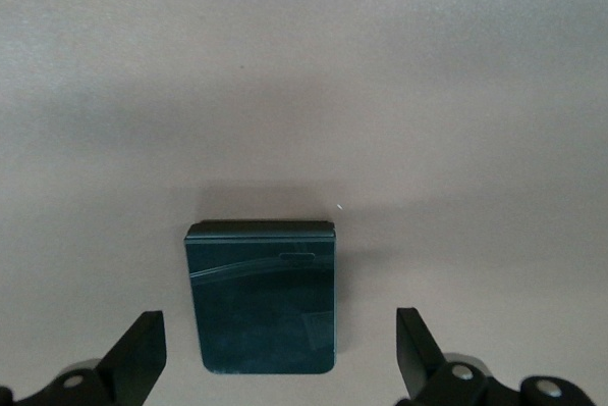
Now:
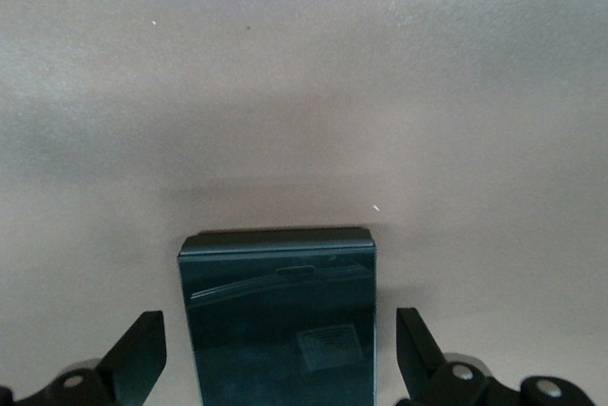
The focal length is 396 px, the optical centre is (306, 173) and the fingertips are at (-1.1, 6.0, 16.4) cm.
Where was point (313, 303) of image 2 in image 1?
[289, 280]
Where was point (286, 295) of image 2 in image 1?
[270, 275]
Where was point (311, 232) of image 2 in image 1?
[288, 223]
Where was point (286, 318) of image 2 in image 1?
[269, 292]
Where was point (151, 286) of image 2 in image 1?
[163, 261]
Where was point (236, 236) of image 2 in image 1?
[231, 225]
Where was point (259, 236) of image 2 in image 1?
[248, 226]
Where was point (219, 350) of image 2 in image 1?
[216, 318]
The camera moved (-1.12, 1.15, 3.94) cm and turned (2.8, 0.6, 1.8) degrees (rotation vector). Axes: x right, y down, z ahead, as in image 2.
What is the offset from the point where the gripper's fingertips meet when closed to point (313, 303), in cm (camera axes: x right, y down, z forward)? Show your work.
Match in image 1: (289, 280)
Lens distortion: small
With the camera's turn undone = (289, 280) rotated by (-2.8, -0.6, -1.8) degrees = (288, 302)
Disparity in x = 288 - 313 = -25 px
Pixels from centre = 288 - 306 = -18 px
Depth = (focal length * move right - pixels from centre * move ahead) / disparity = (396 * (-1.12) - (-18) * 3.94) / (-25) = (-443.52 - (-70.92)) / (-25) = -372.6 / (-25) = 14.9 cm
Right of the camera = (x - centre x) * depth / focal length = (313 - 306) * 14.9 / 396 = 0.3 cm
Down from the camera = (y - centre y) * depth / focal length = (303 - 173) * 14.9 / 396 = 4.9 cm
Offset = (right, down, depth) - fingertips = (0.3, 4.9, 14.9) - (-1.1, 6.0, 16.4) = (1.4, -1.1, -1.5) cm
Between the fingers? maybe
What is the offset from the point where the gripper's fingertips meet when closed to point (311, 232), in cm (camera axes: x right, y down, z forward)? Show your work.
Match in image 1: (288, 223)
Lens distortion: small
With the camera's turn undone = (288, 223) rotated by (-2.8, -0.6, -1.8) degrees = (286, 243)
Disparity in x = 286 - 311 = -25 px
Pixels from centre = 286 - 306 = -20 px
Depth = (focal length * move right - pixels from centre * move ahead) / disparity = (396 * (-1.12) - (-20) * 3.94) / (-25) = (-443.52 - (-78.8)) / (-25) = -364.72 / (-25) = 14.6 cm
Right of the camera = (x - centre x) * depth / focal length = (311 - 306) * 14.6 / 396 = 0.2 cm
Down from the camera = (y - centre y) * depth / focal length = (232 - 173) * 14.6 / 396 = 2.2 cm
Offset = (right, down, depth) - fingertips = (0.2, 2.2, 14.6) - (-1.1, 6.0, 16.4) = (1.3, -3.8, -1.8) cm
Between the fingers? no
